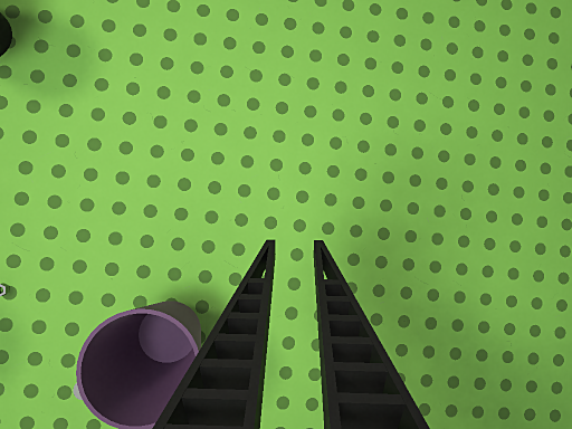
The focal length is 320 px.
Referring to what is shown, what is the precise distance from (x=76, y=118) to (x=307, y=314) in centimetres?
28.1

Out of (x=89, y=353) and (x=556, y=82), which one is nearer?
(x=89, y=353)

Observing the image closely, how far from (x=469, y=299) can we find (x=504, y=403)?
110 mm

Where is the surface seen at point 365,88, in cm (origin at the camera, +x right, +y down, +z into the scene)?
(8.0, -12.5, 32.3)

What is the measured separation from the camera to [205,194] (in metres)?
0.30

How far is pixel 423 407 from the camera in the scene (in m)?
0.32

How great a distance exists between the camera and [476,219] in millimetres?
329

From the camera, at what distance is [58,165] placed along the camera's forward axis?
29.3cm

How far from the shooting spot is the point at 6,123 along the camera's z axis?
0.953 feet

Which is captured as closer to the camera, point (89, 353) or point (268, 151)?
point (89, 353)

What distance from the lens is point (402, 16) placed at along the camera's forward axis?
0.33 m

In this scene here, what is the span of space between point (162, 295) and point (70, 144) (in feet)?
0.53

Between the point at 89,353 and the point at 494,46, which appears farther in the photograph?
the point at 494,46

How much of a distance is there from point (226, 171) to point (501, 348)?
12.84 inches

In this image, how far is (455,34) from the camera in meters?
0.33

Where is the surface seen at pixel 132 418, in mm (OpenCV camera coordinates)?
(-107, 143, 227)

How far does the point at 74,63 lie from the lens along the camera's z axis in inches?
11.71
